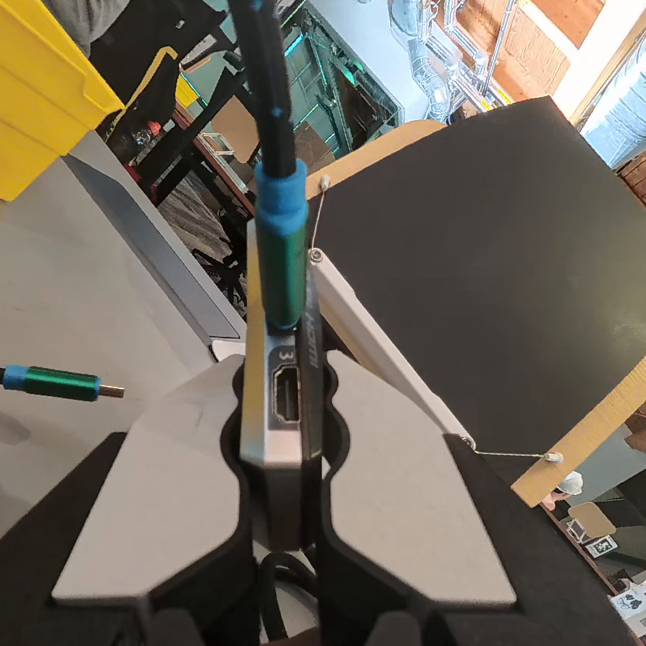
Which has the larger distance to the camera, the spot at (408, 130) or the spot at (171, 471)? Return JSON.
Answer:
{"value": "spot at (408, 130)"}
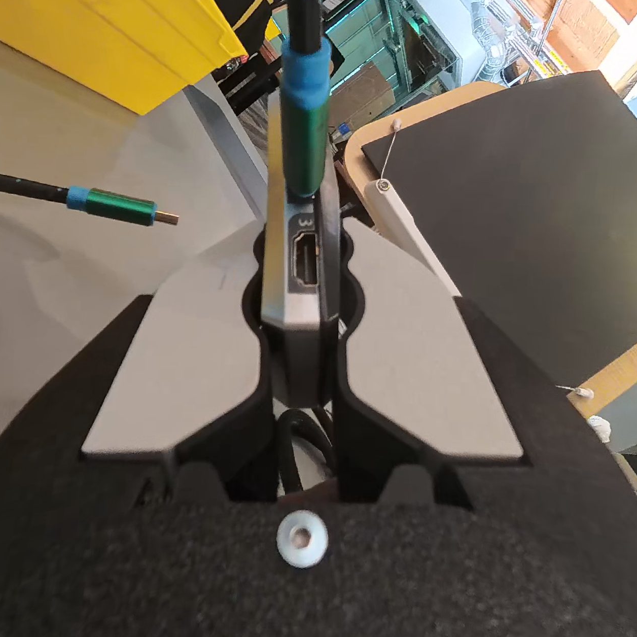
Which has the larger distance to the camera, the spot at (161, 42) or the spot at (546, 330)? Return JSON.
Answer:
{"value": "spot at (546, 330)"}
